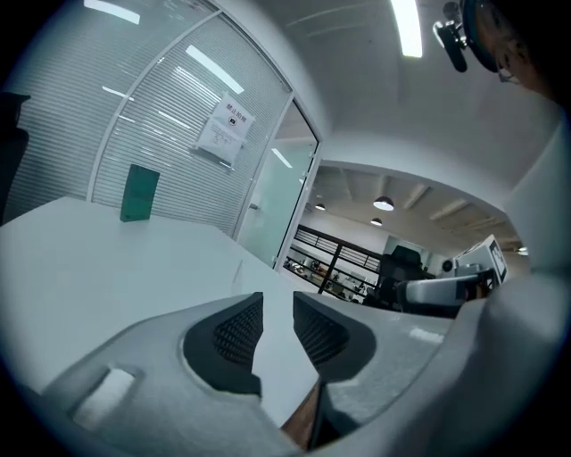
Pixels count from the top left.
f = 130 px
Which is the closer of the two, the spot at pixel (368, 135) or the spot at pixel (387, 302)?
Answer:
the spot at pixel (387, 302)
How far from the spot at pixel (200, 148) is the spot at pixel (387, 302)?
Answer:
2.24 m
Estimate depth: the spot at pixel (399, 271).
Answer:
1.17 m
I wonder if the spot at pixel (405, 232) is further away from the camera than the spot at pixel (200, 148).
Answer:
yes
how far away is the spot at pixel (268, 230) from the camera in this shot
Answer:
2.16 m
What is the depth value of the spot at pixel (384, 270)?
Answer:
1.24 m
